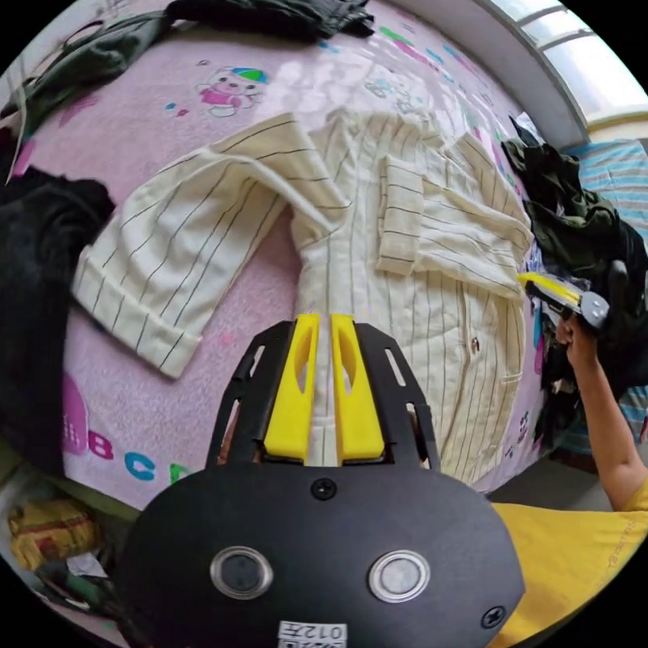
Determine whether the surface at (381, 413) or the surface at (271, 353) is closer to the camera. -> The surface at (381, 413).
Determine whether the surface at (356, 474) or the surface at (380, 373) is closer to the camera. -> The surface at (356, 474).
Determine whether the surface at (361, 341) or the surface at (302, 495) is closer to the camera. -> The surface at (302, 495).
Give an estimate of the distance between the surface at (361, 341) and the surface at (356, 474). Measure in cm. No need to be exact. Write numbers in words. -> Six centimetres.
